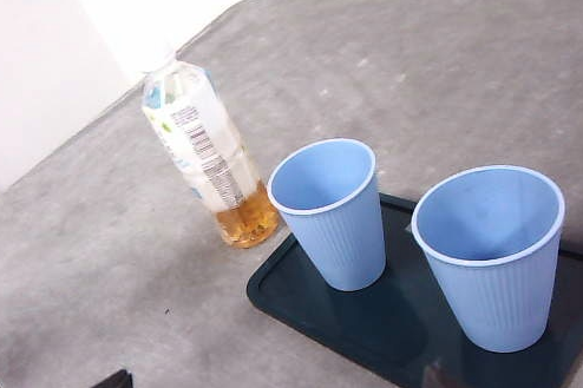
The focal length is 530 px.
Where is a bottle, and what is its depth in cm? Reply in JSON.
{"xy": [182, 106], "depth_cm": 41.2}
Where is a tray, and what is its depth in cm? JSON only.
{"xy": [394, 327], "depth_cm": 40.5}
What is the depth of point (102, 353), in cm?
50.8
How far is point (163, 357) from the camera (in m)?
0.47
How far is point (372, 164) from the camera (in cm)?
37.4
